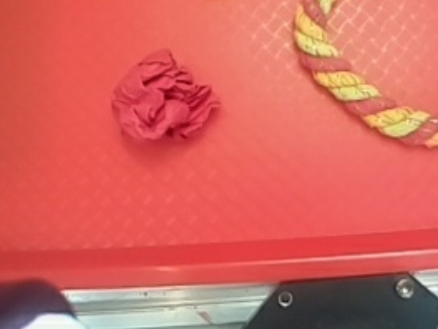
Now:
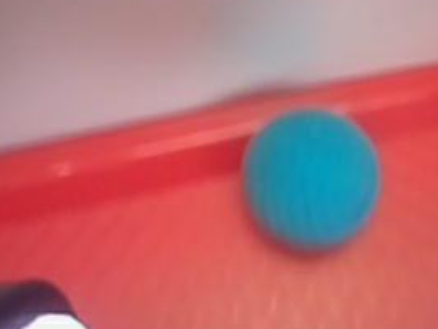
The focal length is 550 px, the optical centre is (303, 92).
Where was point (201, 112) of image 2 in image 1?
out of view
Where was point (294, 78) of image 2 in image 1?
out of view
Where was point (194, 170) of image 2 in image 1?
out of view
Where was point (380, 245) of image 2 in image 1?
out of view
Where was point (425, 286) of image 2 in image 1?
out of view
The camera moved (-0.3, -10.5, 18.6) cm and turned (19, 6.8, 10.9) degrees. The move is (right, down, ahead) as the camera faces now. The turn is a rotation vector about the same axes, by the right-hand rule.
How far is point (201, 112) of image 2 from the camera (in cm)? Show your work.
In image 1: out of view, so can't triangulate
Depth ≈ 18.4 cm
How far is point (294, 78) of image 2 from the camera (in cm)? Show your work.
In image 1: out of view, so can't triangulate
Depth ≈ 18.4 cm
